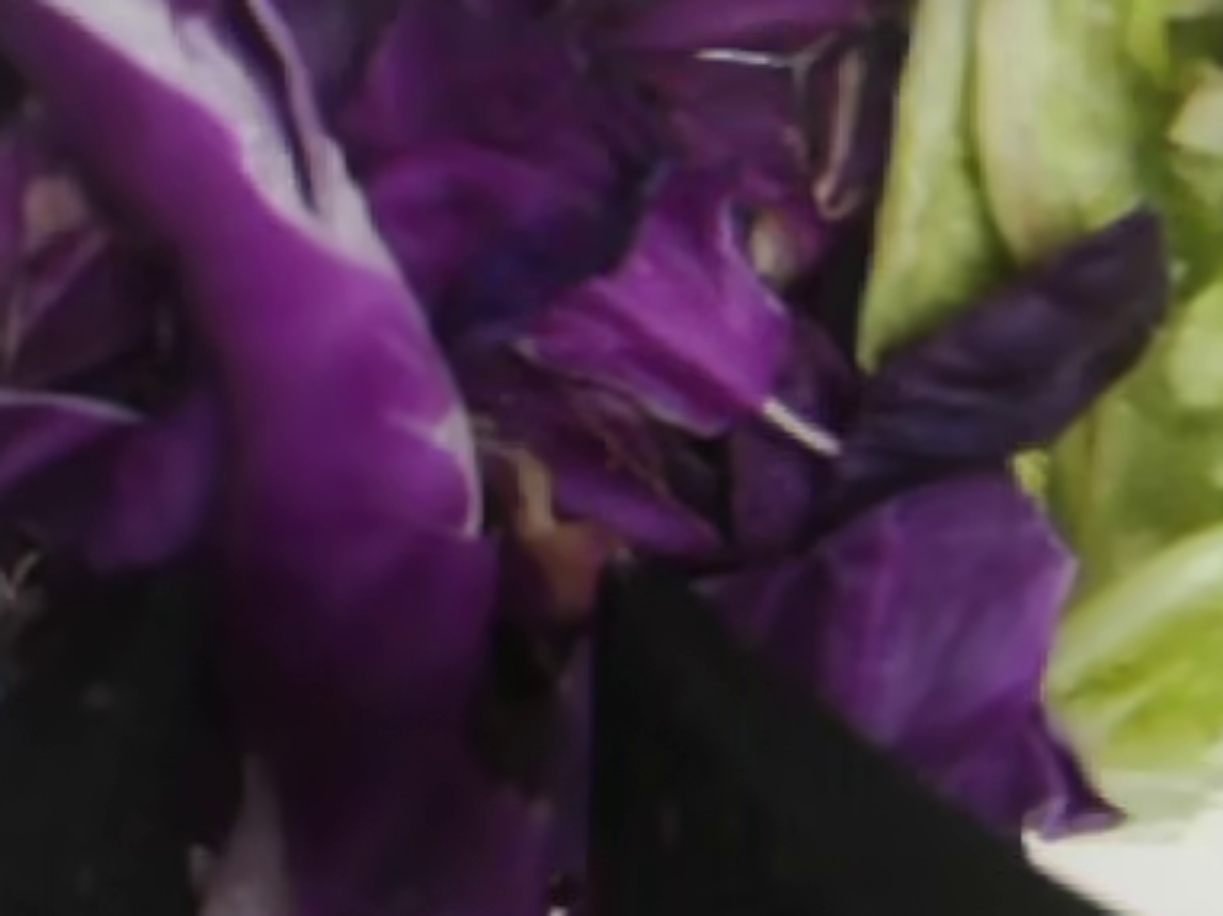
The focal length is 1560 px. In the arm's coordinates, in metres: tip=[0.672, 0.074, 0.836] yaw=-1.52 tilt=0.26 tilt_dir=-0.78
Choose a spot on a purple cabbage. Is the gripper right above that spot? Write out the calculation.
Purple cabbage: at (318, 366)
Going straight down, the gripper lands at: (397, 682)
Gap right in the picture ≈ -0.006 m
Gap up in the picture ≈ 0.025 m
Picture right, in the arm's axes = (cos(yaw), sin(yaw)) = (cos(-1.52), sin(-1.52)) = (0.051, -0.999)
Picture up, in the arm's axes = (-sin(yaw), cos(yaw)) = (0.999, 0.051)
Move = gap right × picture right + gap up × picture up = -0.006 × (0.051, -0.999) + 0.025 × (0.999, 0.051) = (0.025, 0.007) m
Goal = tip + move = (0.672, 0.074) + (0.025, 0.007) = (0.697, 0.081) m
Length of the move = √(0.025² + 0.007²) = 0.026 m
Lined up (within 0.02 m)? 0.026 ≥ 0.02, so no
